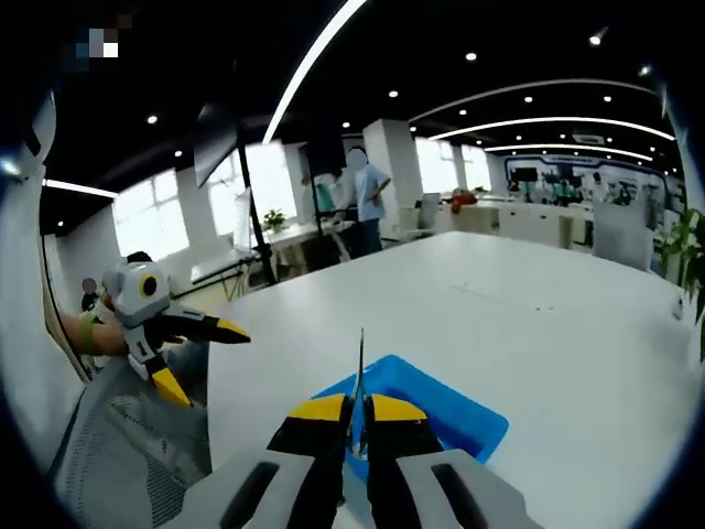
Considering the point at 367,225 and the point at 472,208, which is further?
the point at 472,208

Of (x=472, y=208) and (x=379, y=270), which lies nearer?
(x=379, y=270)

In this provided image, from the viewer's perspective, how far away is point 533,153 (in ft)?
12.568

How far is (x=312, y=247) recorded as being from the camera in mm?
2647

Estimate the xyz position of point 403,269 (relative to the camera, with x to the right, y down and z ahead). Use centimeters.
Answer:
(14.8, -3.5, 70.2)

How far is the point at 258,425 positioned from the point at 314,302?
1.193ft

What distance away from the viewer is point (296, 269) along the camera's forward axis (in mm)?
2902

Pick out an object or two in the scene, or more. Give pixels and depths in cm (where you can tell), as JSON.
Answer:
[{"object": "blue container", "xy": [446, 417], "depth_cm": 20.2}, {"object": "tweezers", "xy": [360, 380]}]

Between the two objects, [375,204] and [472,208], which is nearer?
[375,204]

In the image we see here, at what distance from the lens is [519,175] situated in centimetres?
353.0

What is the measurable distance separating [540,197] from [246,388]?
529.3cm

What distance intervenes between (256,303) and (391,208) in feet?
11.646

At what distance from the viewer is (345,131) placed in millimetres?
3939

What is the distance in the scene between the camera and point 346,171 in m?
2.194

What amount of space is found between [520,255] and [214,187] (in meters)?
4.302

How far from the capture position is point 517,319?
0.355m

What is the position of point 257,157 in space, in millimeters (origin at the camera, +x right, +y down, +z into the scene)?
(-1765, -2226, 3490)

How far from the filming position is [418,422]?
7.2 cm
